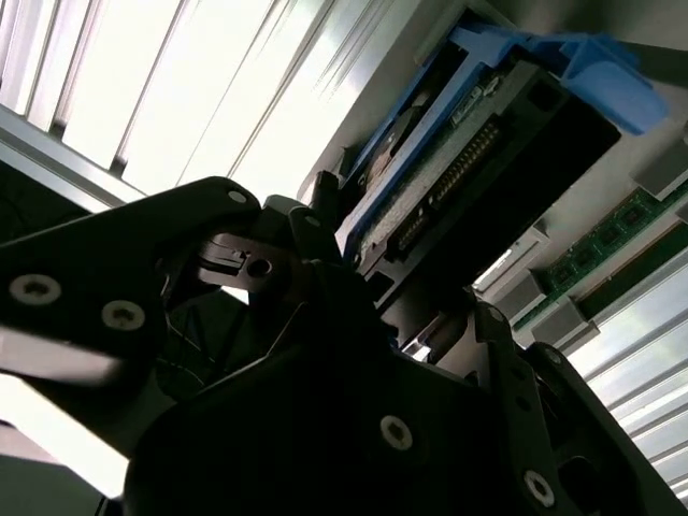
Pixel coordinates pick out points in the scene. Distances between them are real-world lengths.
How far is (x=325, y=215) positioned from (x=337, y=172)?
11.2 centimetres

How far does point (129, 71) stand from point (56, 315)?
0.221 meters

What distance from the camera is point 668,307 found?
0.285 m

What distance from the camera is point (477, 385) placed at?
3.73 inches

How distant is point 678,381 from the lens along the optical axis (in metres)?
0.316

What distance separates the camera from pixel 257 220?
110 mm

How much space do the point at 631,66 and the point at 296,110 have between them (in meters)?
0.190

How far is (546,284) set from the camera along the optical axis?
261 mm

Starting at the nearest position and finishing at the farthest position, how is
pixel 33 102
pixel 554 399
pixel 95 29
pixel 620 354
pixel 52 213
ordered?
1. pixel 554 399
2. pixel 95 29
3. pixel 33 102
4. pixel 620 354
5. pixel 52 213

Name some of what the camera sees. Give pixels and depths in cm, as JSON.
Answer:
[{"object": "disk", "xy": [462, 160], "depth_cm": 9.2}]

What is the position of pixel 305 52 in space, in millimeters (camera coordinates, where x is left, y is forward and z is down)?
(19, 222, -107)

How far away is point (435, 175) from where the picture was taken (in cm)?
10.0

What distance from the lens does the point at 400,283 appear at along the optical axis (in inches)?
4.15

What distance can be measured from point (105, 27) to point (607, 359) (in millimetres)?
390

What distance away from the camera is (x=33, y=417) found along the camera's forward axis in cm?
6.4

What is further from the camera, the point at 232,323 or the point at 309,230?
the point at 232,323

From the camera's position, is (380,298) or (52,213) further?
(52,213)

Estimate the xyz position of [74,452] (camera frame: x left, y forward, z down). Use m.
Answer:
(0.041, 0.064, 0.030)
